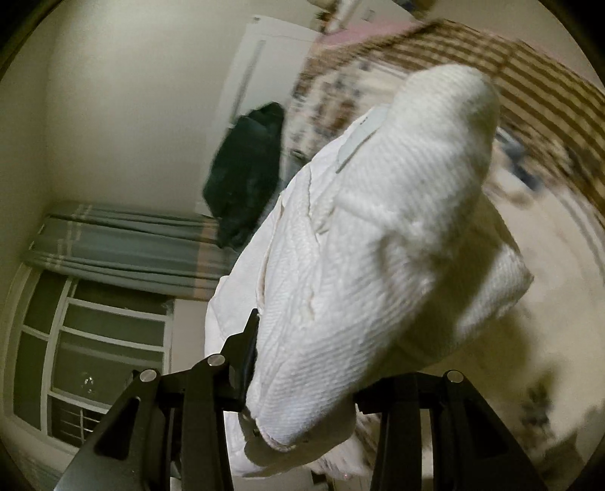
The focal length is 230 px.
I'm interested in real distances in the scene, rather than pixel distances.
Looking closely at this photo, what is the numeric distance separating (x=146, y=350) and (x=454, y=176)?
238.3cm

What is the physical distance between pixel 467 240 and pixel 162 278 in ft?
7.992

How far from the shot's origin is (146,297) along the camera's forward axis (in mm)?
1970

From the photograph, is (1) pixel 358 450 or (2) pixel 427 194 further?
(1) pixel 358 450

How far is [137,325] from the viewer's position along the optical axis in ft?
5.819

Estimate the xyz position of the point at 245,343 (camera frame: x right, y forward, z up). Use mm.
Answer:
(-25, 97, -38)

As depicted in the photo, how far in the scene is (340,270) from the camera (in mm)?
62

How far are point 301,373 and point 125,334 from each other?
2.428 m

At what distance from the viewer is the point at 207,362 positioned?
0.282 ft

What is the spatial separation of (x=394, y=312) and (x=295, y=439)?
6.2 centimetres

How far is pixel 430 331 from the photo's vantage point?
0.228 ft

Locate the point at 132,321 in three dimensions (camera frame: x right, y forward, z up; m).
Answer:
(-1.662, 1.768, -0.613)

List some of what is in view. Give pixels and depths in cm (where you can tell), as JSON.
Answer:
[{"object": "checked blanket", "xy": [529, 87]}, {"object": "white pants", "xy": [378, 246], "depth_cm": 5.7}]

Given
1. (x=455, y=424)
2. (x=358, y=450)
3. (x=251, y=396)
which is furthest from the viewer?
(x=358, y=450)

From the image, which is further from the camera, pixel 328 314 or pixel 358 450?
pixel 358 450

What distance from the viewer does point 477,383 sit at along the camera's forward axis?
0.249m

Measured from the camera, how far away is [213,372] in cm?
8.0

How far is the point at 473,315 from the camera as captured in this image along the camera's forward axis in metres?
0.064
